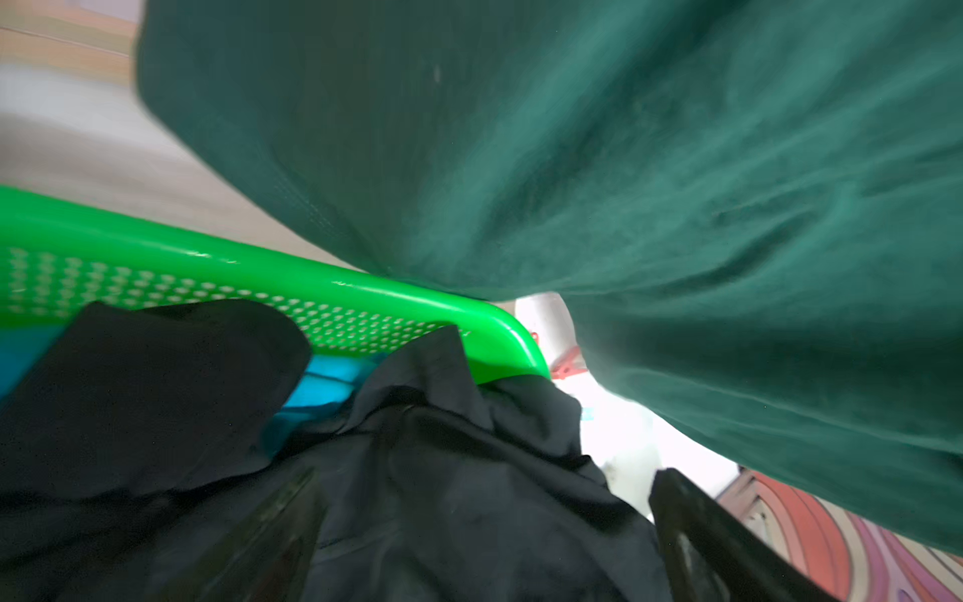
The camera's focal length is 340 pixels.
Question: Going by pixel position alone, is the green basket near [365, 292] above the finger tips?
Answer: Yes.

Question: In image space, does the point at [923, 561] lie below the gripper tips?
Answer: Yes.

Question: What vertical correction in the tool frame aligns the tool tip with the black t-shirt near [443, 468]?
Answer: The up/down move of the end effector in its own frame that lines it up with the black t-shirt near [443, 468] is 6.8 cm down.

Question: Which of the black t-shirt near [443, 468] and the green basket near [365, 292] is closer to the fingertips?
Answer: The hand is nearer to either the green basket near [365, 292] or the black t-shirt near [443, 468], and that one is the black t-shirt.

